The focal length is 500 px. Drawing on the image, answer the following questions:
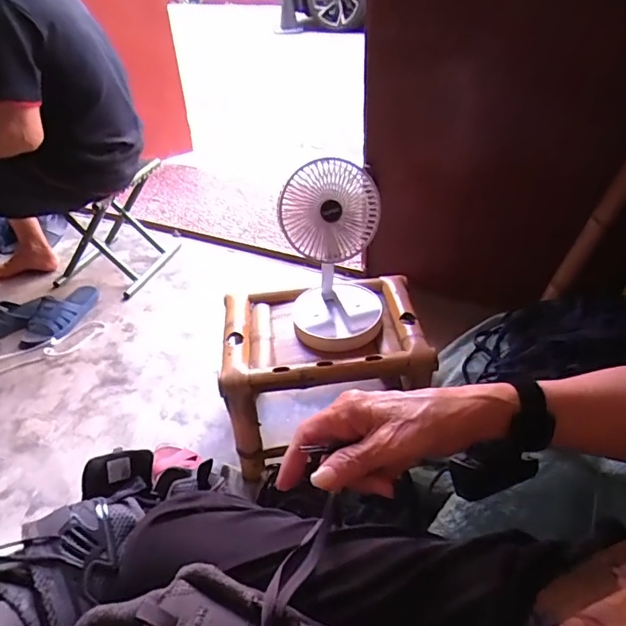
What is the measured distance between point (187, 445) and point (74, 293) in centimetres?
68.7

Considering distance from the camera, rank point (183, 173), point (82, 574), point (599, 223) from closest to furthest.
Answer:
point (82, 574)
point (599, 223)
point (183, 173)

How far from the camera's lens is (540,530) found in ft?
2.349

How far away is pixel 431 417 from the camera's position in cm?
34.5

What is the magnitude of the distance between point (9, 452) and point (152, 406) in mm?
294

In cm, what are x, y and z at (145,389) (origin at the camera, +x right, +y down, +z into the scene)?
(-38.8, 17.8, 116.6)

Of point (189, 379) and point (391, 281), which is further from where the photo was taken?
point (189, 379)

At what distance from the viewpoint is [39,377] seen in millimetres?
1212

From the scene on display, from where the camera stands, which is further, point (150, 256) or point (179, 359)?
point (150, 256)

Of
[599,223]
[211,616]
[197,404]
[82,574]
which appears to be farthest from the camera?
[197,404]

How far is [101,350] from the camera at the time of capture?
1.283 m

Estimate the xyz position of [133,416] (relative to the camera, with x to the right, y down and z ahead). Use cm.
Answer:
(-39.2, 22.7, 110.2)

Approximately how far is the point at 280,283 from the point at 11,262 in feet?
2.731

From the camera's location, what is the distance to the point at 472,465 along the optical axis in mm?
401

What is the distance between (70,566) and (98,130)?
104.3 centimetres

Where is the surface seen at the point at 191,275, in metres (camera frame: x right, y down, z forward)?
(-0.372, -0.114, 1.542)

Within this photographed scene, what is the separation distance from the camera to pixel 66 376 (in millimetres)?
1212

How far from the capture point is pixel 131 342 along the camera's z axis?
1304 mm

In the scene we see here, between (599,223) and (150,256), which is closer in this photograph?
(599,223)

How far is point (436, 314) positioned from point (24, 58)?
1.156 metres

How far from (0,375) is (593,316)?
4.215 feet

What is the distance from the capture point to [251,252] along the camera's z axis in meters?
1.595

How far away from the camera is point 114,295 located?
57.55 inches
